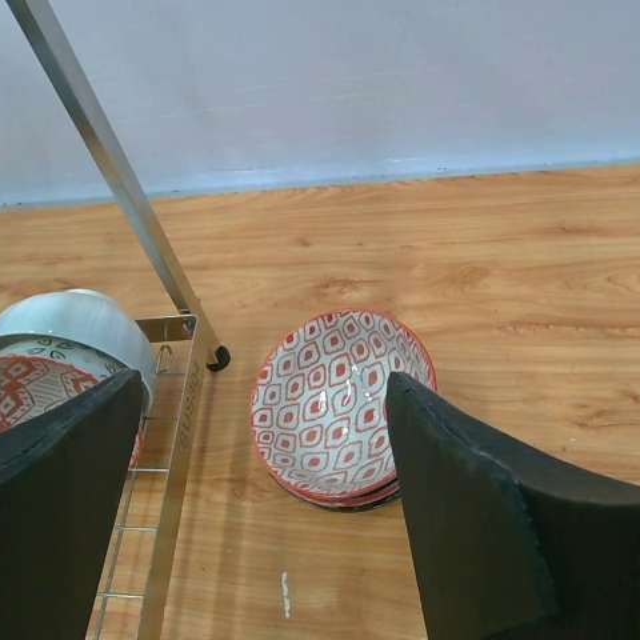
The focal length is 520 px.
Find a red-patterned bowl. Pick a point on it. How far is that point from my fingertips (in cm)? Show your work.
Where the fingertips would meet: pixel (261, 384), depth ~ 14.9 cm
Red-patterned bowl: pixel (319, 394), depth ~ 36.0 cm
Ahead = object depth - fingertip depth = 36.0 - 14.9 = 21.1 cm
Right of the fingertips ~ 3.1 cm
Down from the fingertips ~ 3.4 cm
Straight-line distance = sqrt(ahead**2 + right**2 + down**2) = sqrt(21.1**2 + 3.1**2 + 3.4**2) = 21.6 cm
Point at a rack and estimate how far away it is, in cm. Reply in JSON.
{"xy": [118, 603], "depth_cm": 34.2}
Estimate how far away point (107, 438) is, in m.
0.121
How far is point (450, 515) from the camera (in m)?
0.095
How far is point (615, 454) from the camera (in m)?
0.343
